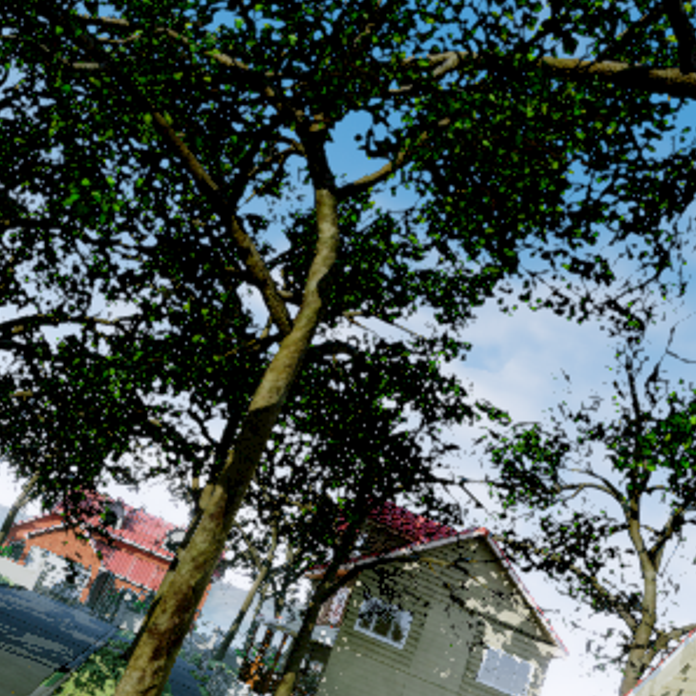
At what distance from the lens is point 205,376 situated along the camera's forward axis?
18.8 metres

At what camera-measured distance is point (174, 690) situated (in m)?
22.3

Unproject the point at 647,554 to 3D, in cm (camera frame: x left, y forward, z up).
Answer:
(-1843, 5017, -1340)

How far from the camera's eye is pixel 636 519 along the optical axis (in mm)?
51862

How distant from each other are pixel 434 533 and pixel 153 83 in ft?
60.5

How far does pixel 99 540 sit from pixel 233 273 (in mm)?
52300

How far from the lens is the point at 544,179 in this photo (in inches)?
663

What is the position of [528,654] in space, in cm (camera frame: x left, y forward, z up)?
(-666, 2915, -1189)

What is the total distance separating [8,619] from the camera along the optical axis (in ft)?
74.9

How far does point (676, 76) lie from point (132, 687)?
14694 mm

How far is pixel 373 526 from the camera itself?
2968cm

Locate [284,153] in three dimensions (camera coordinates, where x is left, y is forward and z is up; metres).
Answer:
(1.95, 21.37, 5.26)

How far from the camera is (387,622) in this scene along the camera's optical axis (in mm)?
28193

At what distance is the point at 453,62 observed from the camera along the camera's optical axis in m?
18.0

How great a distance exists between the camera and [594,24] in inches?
439

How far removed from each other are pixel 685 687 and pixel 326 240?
11.8 metres
